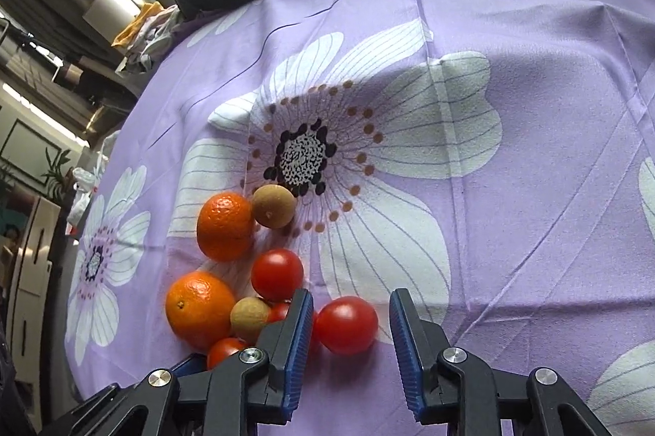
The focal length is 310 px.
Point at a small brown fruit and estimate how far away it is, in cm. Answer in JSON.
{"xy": [271, 203], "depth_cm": 17.6}
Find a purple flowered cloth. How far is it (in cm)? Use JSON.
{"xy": [476, 119], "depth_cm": 14.7}
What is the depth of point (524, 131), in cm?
13.3
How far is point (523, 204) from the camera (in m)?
0.124
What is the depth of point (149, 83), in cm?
44.1
